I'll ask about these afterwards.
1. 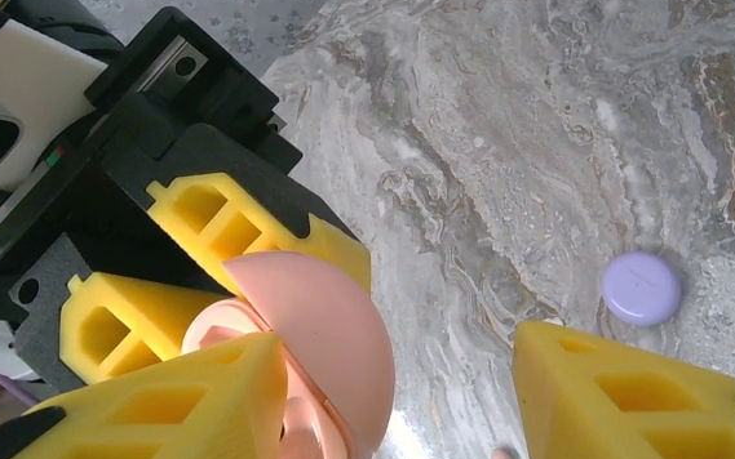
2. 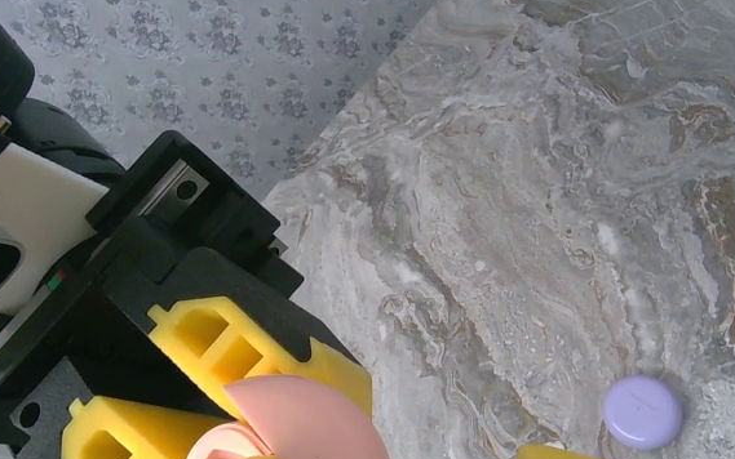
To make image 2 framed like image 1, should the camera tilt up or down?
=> down
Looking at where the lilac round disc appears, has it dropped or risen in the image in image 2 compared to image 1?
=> dropped
